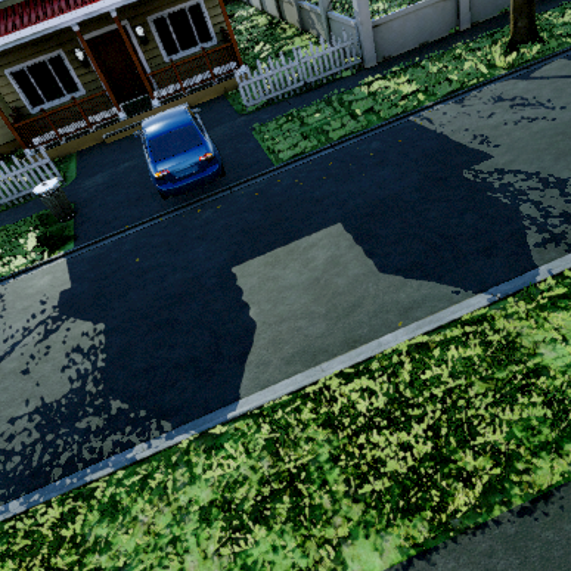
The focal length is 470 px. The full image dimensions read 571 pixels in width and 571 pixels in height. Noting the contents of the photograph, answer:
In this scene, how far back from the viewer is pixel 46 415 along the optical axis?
7790mm

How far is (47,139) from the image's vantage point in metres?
18.0

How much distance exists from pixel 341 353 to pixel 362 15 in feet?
39.8

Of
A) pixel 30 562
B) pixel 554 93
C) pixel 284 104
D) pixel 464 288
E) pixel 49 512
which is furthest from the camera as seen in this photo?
pixel 284 104

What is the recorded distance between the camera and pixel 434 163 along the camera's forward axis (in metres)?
10.4

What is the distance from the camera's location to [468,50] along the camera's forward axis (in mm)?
14664

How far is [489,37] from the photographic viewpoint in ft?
48.1

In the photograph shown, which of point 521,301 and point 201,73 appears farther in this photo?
point 201,73

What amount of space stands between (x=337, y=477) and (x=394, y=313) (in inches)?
114

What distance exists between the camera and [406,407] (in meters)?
5.78

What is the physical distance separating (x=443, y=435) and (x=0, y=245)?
1246 cm

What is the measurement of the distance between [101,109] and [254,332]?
14.3 metres

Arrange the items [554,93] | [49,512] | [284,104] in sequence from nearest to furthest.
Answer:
[49,512] → [554,93] → [284,104]

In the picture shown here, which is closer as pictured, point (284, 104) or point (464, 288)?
point (464, 288)

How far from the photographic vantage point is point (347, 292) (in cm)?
795

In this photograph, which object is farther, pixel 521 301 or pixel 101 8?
pixel 101 8

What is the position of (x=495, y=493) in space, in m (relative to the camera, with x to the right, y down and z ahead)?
(2.21, 2.19, 4.56)

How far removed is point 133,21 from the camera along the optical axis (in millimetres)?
17736

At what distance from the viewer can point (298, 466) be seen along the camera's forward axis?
546 cm

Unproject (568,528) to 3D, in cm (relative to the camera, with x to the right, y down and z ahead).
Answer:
(274, 234, 407)

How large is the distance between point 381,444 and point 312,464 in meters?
0.88

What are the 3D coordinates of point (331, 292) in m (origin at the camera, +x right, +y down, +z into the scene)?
(0.81, 0.16, 8.08)

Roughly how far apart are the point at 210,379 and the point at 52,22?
1329 centimetres
